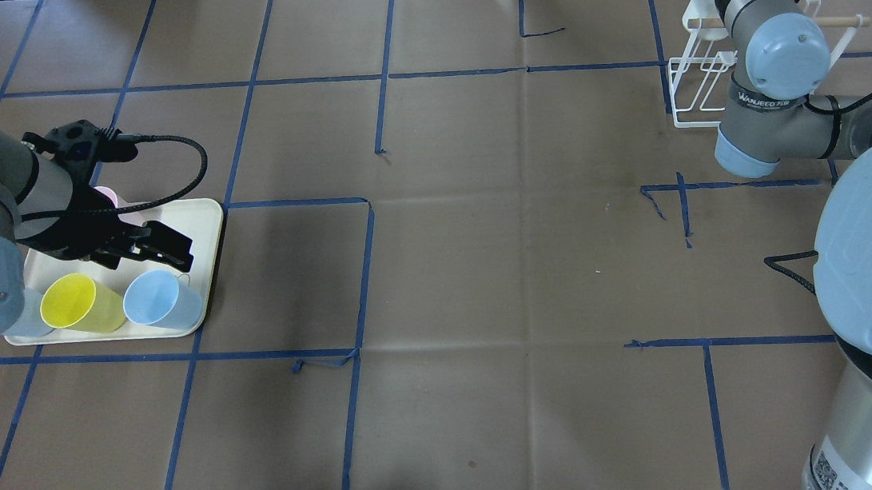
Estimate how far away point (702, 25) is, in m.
0.794
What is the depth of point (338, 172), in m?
0.917
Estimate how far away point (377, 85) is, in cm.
98.9
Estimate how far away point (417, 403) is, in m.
0.764
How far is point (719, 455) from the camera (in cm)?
71.8
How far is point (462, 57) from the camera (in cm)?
100.0
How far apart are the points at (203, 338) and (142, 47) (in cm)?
59.6
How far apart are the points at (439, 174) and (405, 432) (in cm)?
38.9
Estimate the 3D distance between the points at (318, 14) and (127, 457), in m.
0.783
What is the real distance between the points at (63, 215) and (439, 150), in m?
0.520
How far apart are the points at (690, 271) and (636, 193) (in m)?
0.143
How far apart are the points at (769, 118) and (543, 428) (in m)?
0.478
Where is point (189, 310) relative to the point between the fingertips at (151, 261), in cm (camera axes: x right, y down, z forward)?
-2.7, 8.2, 12.4
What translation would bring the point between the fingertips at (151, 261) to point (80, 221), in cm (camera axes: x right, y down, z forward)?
2.6, -5.3, -14.3
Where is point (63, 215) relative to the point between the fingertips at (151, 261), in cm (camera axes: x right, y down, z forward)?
2.5, -5.9, -16.0
